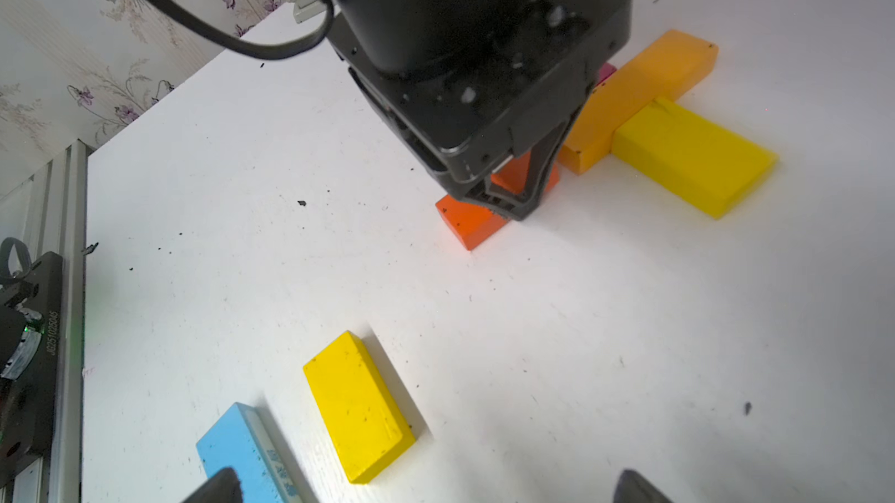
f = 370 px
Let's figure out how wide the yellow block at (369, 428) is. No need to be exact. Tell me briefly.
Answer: Measured across, the yellow block at (369, 428) comes to 3 cm.
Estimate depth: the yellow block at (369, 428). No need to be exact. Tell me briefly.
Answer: From the viewpoint of this photo, the yellow block at (369, 428) is 16 cm away.
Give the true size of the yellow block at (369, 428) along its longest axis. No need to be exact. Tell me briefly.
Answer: Tip to tip, the yellow block at (369, 428) measures about 6 cm.
